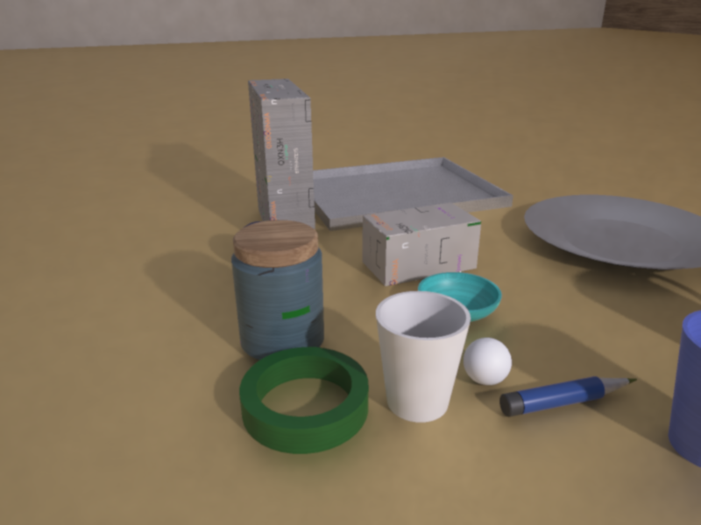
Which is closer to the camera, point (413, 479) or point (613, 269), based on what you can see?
point (413, 479)

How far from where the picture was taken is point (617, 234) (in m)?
0.765

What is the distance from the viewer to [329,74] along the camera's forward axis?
220.6 centimetres

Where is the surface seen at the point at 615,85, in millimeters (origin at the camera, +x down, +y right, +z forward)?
(-611, 913, 1935)

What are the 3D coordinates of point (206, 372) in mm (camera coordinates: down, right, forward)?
(98, -128, 501)

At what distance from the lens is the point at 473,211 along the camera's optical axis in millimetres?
854

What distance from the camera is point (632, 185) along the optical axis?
0.961m

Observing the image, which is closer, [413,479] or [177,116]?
[413,479]

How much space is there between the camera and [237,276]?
483 mm

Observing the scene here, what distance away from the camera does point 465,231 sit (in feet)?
2.139

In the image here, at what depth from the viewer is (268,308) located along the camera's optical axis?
1.573 ft

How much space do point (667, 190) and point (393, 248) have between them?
0.585 meters

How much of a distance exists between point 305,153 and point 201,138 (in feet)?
2.208

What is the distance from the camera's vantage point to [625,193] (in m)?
0.925

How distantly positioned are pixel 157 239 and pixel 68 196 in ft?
0.882

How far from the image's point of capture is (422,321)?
464 mm

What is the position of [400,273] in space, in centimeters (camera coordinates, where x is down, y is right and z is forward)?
(1.3, 5.8, 64.2)

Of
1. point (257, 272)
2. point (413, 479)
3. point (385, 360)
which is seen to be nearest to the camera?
point (413, 479)

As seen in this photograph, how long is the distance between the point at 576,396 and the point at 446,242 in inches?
9.75

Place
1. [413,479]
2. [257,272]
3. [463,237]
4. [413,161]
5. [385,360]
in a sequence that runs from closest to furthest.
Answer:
[413,479] → [385,360] → [257,272] → [463,237] → [413,161]

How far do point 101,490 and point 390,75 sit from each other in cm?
202.2

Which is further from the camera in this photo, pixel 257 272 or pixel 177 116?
pixel 177 116

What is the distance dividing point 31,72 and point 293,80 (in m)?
1.137
